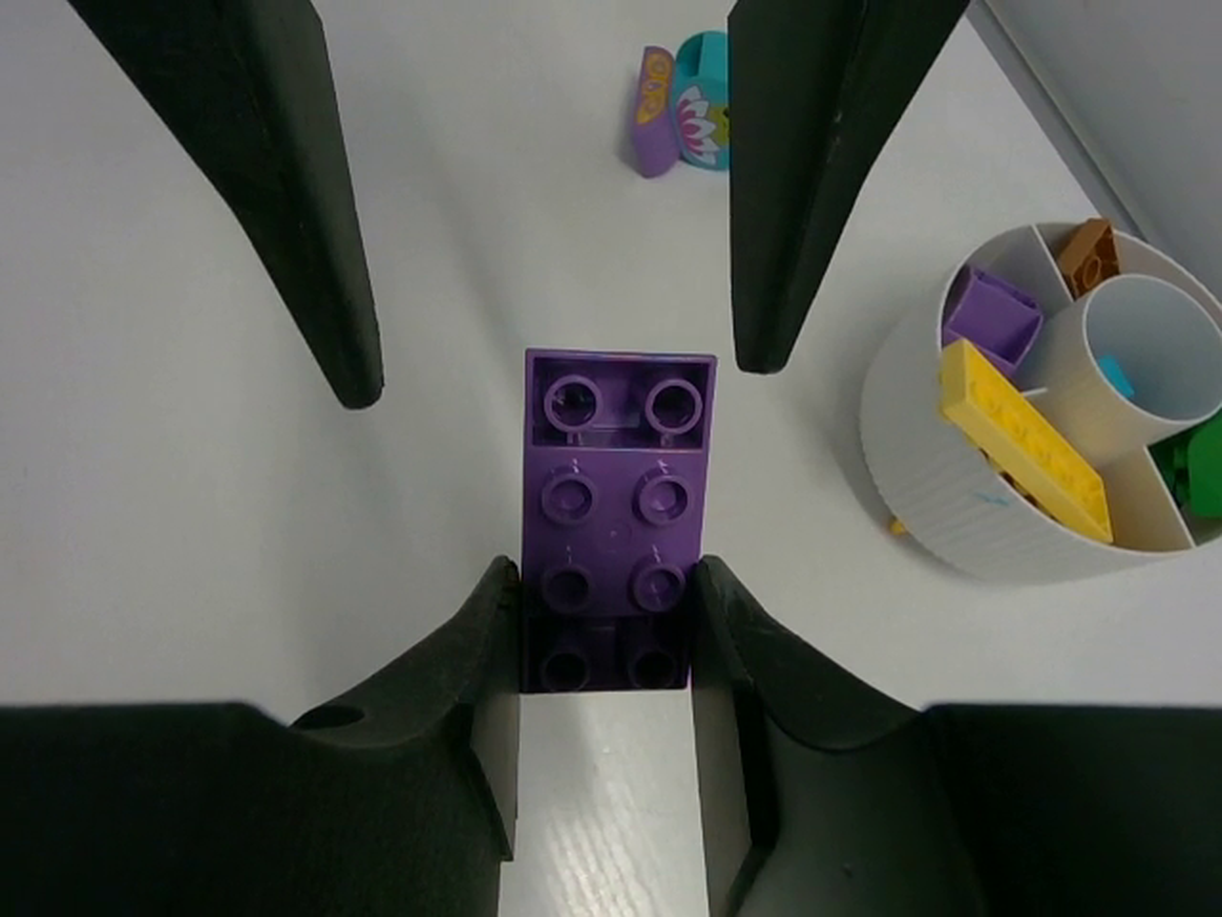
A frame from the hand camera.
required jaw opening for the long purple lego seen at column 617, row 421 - 0.032 meters
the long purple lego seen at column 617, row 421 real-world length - 0.063 meters
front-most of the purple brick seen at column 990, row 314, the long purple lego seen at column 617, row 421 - The long purple lego
